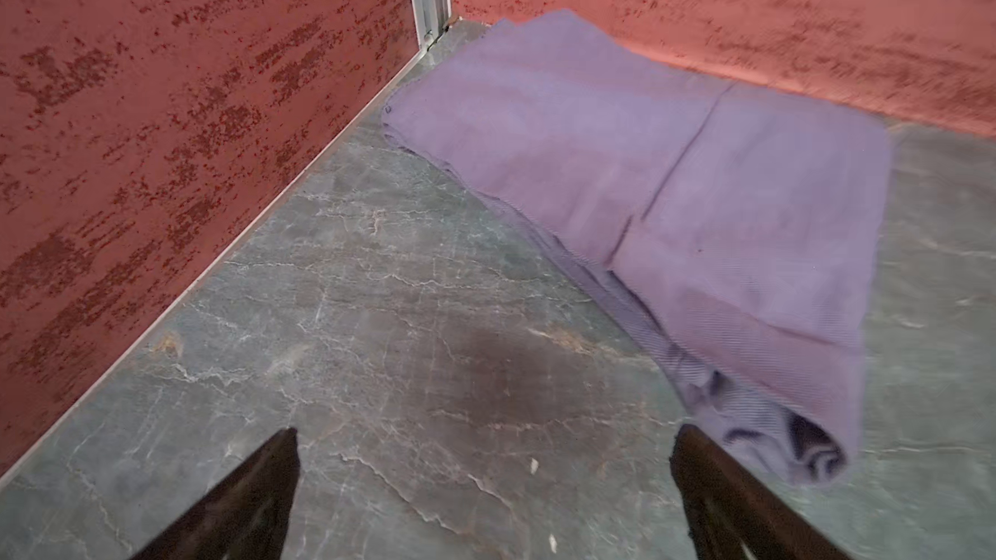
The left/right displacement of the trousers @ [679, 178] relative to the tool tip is 0.149 meters to the right.
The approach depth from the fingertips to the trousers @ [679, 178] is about 0.214 meters.
